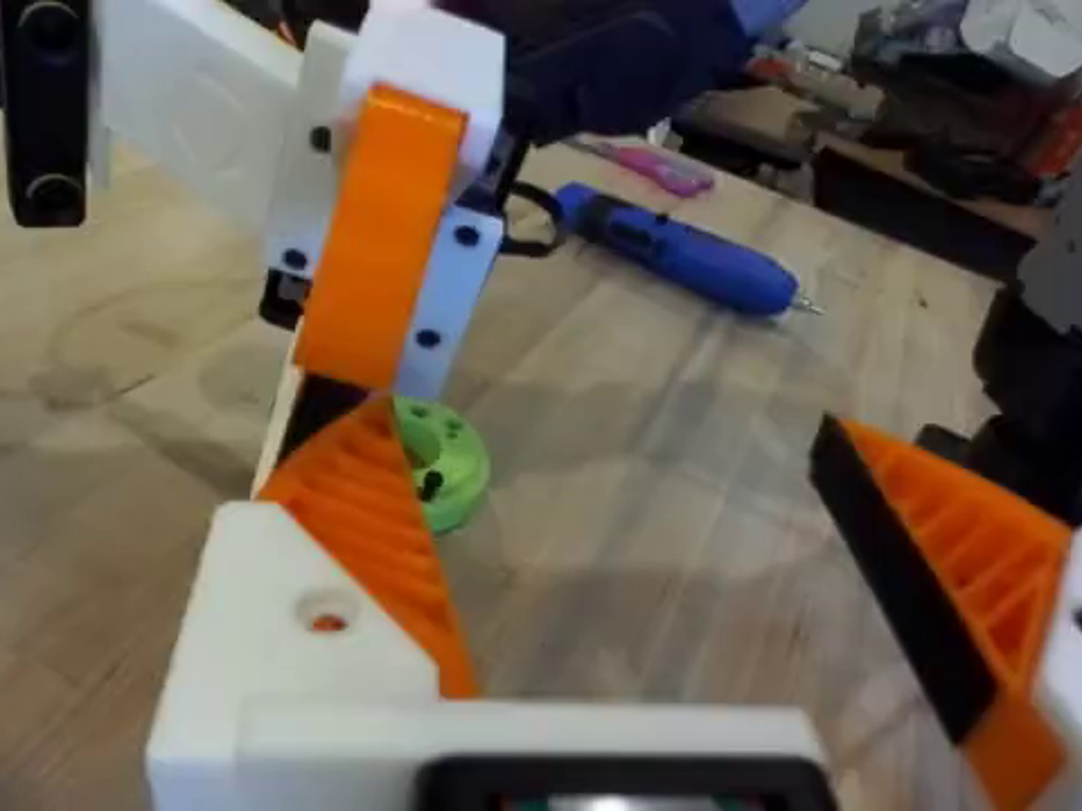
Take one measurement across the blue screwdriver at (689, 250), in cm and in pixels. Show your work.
Actual span ≈ 4.3 cm
Endpoints: (677, 282), (698, 230)
Span in the image = √((698 − 677)² + (282 − 230)²) = 56 px
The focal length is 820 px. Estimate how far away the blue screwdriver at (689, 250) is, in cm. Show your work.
Distance from the camera = focal length × actual span / span in the image = 820 × 4.3 / 56 = 63.0 cm
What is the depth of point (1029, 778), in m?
0.103
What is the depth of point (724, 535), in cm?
43.1
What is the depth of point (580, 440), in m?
0.467
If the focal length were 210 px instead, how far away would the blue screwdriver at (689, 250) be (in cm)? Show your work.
Distance from the camera = focal length × actual span / span in the image = 210 × 4.3 / 56 = 16.1 cm
